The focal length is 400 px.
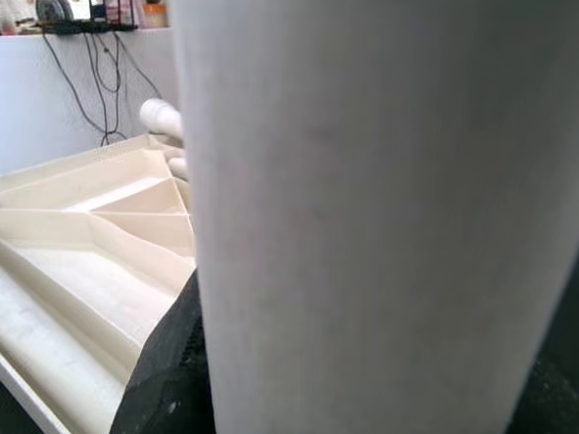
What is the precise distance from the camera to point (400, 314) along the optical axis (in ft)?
0.178

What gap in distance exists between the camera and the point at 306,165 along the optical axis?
0.049 m

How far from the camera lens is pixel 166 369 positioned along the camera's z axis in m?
0.064

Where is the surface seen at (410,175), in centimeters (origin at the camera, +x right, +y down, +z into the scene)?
(1.4, -0.5, 4.7)

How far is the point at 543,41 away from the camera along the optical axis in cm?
4.1

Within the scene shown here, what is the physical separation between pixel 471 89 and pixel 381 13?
0.042ft

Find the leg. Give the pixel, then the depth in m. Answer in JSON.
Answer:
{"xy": [380, 211], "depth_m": 0.049}

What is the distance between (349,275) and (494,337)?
24mm

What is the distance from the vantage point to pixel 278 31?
0.044 m

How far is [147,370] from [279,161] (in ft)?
0.138

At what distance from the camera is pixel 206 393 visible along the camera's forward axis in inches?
2.57

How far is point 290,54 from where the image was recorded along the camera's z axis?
4.5cm

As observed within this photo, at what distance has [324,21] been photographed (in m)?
0.043

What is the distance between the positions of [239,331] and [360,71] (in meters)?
0.041

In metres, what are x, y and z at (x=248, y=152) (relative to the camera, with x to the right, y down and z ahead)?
(-0.005, -0.008, 0.051)
